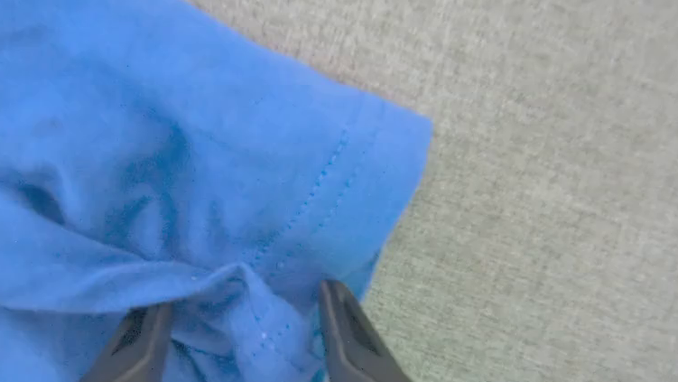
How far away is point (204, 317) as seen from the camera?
0.309 feet

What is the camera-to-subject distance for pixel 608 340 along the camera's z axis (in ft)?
0.431

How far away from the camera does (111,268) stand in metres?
0.087

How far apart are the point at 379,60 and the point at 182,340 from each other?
0.082 metres

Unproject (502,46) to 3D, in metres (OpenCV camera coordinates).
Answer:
(0.039, -0.035, 0.124)

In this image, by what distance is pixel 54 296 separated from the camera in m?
0.083

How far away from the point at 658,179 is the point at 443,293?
66 mm

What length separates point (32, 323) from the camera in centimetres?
8.8

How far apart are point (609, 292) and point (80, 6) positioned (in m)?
0.147

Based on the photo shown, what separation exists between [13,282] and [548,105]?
0.135 metres

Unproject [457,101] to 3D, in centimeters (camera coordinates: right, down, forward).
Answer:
(2.8, -2.2, 12.0)

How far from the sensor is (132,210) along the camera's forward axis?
93 millimetres

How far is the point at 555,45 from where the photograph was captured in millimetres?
128

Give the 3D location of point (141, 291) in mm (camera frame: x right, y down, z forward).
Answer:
(-42, 21, 87)

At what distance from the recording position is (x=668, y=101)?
136 mm

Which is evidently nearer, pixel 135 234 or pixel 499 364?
pixel 135 234

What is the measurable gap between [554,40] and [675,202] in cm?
5.5

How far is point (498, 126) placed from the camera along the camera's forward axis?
12.3 cm

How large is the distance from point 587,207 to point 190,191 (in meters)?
0.102

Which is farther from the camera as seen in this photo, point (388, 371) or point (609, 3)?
point (609, 3)

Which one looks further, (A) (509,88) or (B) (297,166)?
(A) (509,88)
